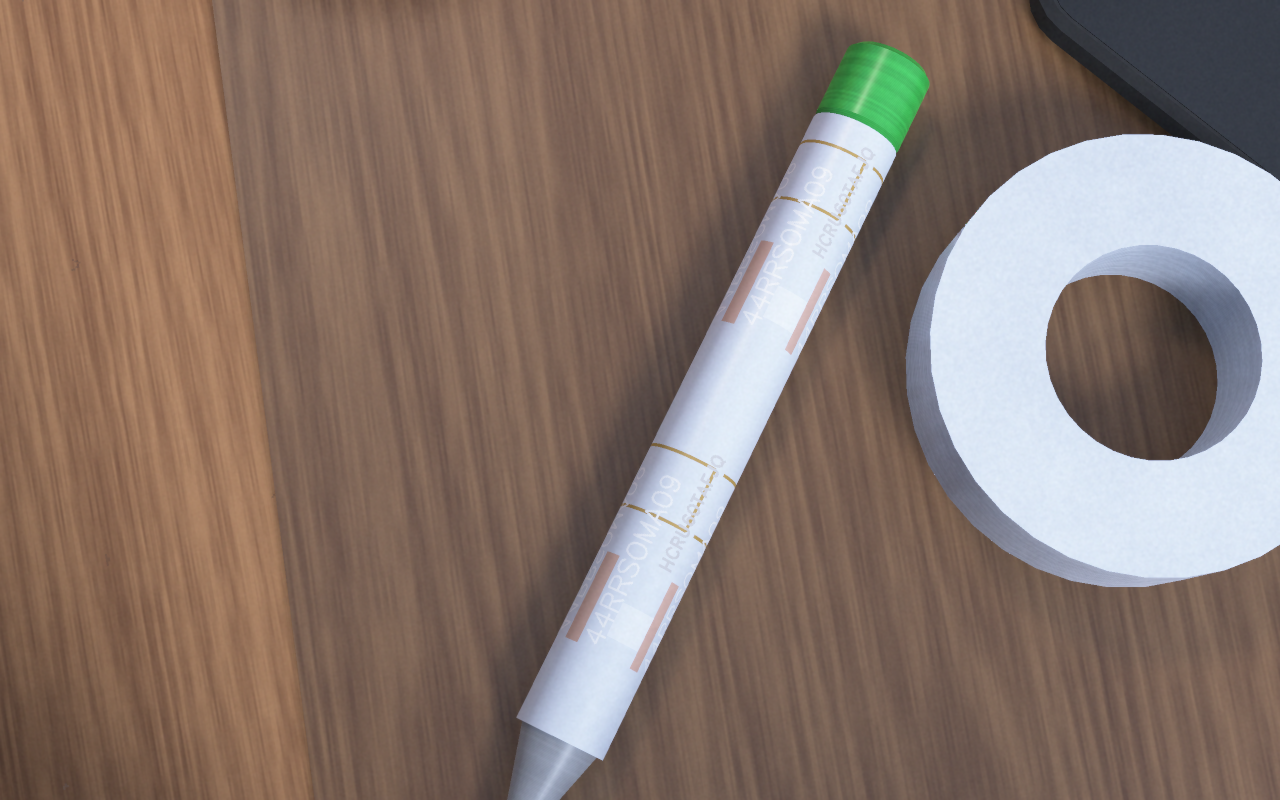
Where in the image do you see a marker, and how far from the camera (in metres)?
(715, 421), 0.284 metres

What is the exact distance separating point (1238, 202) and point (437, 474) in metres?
0.126

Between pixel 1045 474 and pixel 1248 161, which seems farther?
pixel 1248 161

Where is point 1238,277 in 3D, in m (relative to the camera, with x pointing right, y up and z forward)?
(0.088, 0.018, 0.286)

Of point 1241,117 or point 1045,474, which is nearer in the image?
point 1045,474

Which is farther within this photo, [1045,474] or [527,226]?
[527,226]

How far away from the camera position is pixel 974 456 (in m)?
0.280

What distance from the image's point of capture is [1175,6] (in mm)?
304

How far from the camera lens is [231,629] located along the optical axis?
0.290 m

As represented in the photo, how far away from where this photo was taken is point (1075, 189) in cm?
28.7

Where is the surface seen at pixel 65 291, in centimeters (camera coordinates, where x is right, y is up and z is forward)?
(-8.8, 1.7, 29.7)

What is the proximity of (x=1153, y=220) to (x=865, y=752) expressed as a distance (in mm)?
89

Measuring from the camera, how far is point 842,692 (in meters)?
0.292

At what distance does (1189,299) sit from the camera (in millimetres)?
302

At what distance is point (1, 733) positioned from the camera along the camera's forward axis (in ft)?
0.939

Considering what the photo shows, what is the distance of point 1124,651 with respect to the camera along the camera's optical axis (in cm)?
29.5

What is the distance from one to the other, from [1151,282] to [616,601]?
0.325 feet
